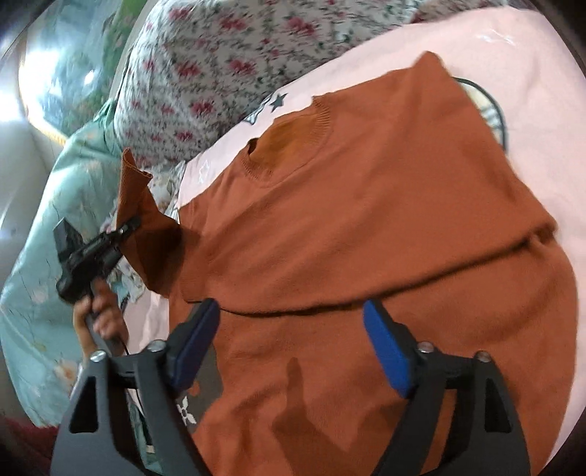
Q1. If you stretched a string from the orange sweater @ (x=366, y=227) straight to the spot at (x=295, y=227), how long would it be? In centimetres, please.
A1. 7.6

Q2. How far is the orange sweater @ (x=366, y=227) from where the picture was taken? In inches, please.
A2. 6.6

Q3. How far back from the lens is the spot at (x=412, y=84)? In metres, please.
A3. 0.151

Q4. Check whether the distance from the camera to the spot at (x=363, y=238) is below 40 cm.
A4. Yes

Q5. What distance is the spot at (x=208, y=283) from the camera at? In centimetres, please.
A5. 29.9

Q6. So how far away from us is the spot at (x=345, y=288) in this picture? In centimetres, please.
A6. 15.9

